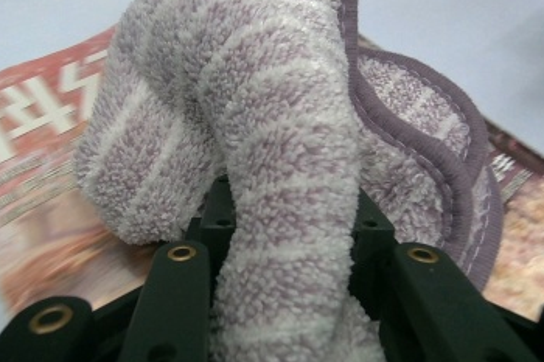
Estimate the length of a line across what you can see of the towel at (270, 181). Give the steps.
True size ≈ 12.9 cm
Edge pixels: (78, 181), (493, 181)
Apparent size = 493 - 78 = 415 px
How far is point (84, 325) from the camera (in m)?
0.054
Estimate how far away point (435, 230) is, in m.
0.096
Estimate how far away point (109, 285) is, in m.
0.107
